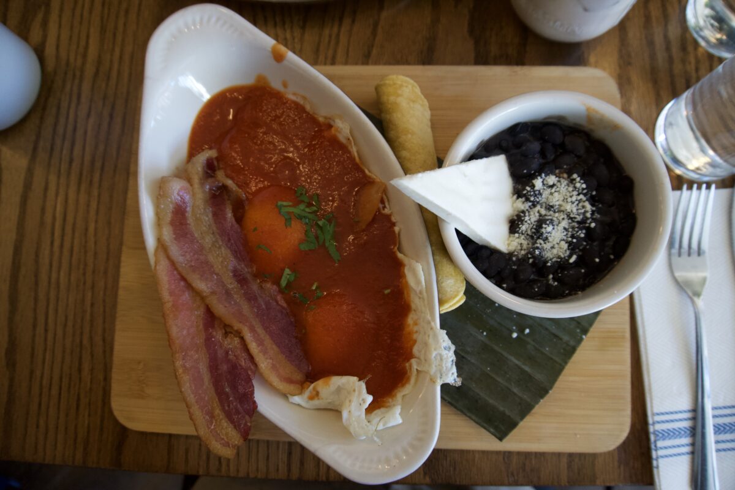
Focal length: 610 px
Check whether the distance from the camera to the white ceramic bowl at 633,165 exceeds 0.53 m.

No

How much distance separates the camera from the spot at 485,196?

0.314 m

Between the spot at 485,196 and the fried tortilla at 414,161, how far is it?

0.062 m

